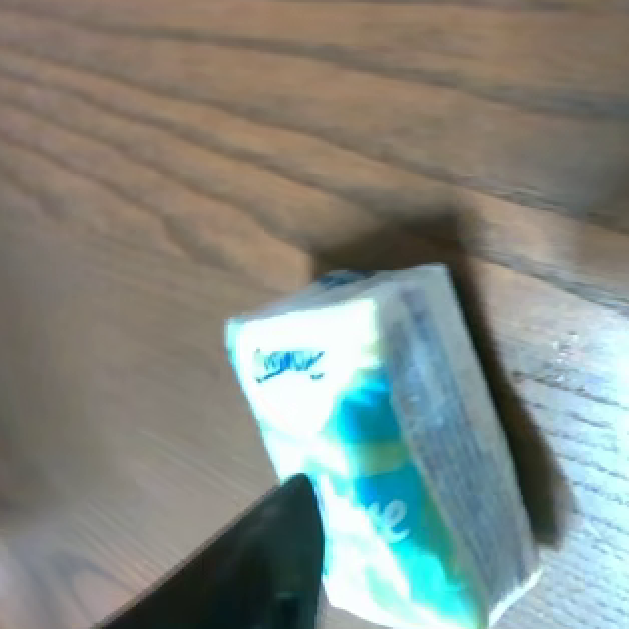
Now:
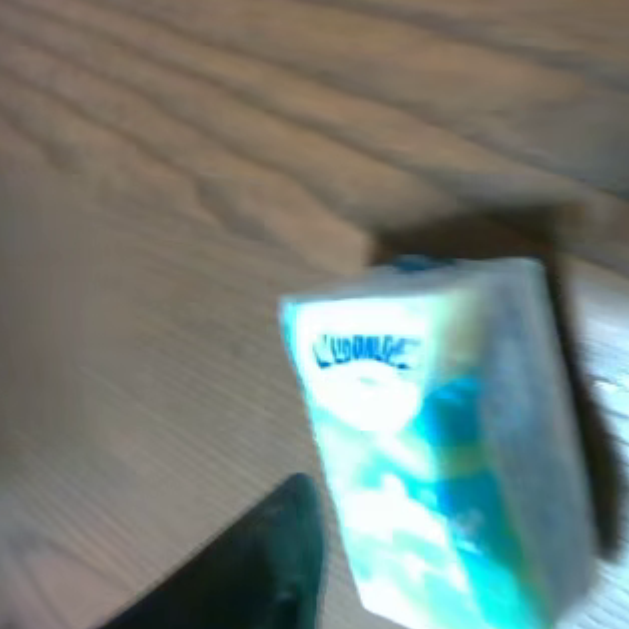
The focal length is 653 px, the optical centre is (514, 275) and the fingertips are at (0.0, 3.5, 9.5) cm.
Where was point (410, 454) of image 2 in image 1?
[334, 454]
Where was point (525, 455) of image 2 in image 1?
[444, 448]
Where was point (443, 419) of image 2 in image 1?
[357, 420]
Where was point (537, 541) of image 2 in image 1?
[463, 528]
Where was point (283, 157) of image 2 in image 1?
[231, 190]
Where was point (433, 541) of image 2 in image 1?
[364, 534]
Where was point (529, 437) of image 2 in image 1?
[448, 431]
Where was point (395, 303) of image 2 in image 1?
[310, 316]
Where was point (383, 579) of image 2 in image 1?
[337, 573]
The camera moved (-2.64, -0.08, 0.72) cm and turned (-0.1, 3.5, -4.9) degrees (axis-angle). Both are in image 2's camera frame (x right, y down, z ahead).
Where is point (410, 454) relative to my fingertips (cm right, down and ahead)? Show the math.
Match in image 1: (334, 454)
Lens distortion: small
Corrected for the turn = (334, 454) rotated by (0.1, -3.5, 4.9) degrees = (275, 438)
Disparity in x = 275 − 410 = -135 px
Pixels from centre = 275 − 514 = -239 px
Depth = (focal length × move right − pixels from centre × move ahead) ÷ disparity = (653 × (-2.64) − (-239) × 0.72) ÷ (-135) = (-1723.92 − (-172.08)) ÷ (-135) = -1551.84 ÷ (-135) = 11.5 cm
Right of the camera = (x − centre x) × depth ÷ focal length = (410 − 514) × 11.5 ÷ 653 = -1.8 cm
Down from the camera = (y − centre y) × depth ÷ focal length = (454 − 275) × 11.5 ÷ 653 = 3.2 cm
Offset = (right, down, depth) − fingertips = (-1.8, 3.2, 11.5) − (0.0, 3.5, 9.5) = (-1.8, -0.3, 2.0) cm
Between the fingers? no
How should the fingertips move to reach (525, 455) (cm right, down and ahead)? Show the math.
Match in image 1: (444, 448)
Lens distortion: small
Corrected for the turn = (444, 448) rotated by (0.1, -3.5, 4.9) degrees = (389, 440)
Disparity in x = 389 − 525 = -136 px
Pixels from centre = 389 − 514 = -125 px
Depth = (focal length × move right − pixels from centre × move ahead) ÷ disparity = (653 × (-2.64) − (-125) × 0.72) ÷ (-136) = (-1723.92 − (-90)) ÷ (-136) = -1633.92 ÷ (-136) = 12.0 cm
Right of the camera = (x − centre x) × depth ÷ focal length = (525 − 514) × 12.0 ÷ 653 = 0.2 cm
Down from the camera = (y − centre y) × depth ÷ focal length = (455 − 275) × 12.0 ÷ 653 = 3.3 cm
Offset = (right, down, depth) − fingertips = (0.2, 3.3, 12.0) − (0.0, 3.5, 9.5) = (0.2, -0.2, 2.5) cm
Between the fingers? no
